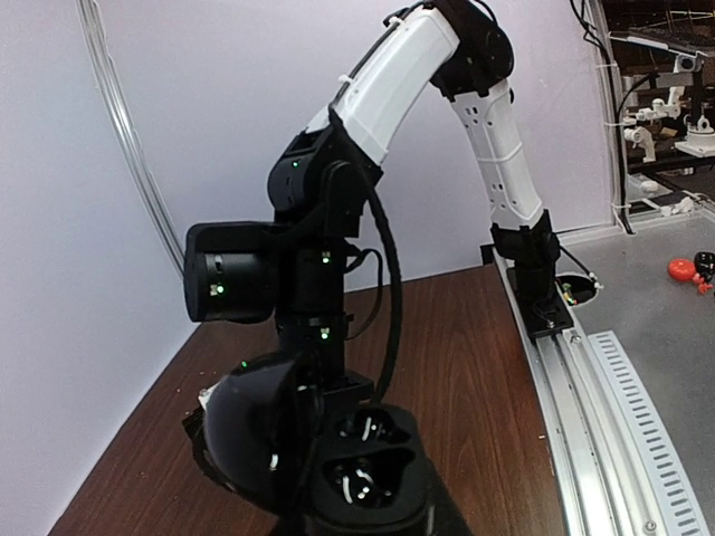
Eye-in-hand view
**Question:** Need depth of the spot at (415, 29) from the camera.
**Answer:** 28.3 centimetres

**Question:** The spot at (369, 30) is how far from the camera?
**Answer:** 59.0 centimetres

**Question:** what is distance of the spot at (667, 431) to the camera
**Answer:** 28.1 centimetres

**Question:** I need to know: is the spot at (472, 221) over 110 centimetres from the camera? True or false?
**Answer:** false

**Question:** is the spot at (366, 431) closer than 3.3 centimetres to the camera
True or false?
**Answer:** false

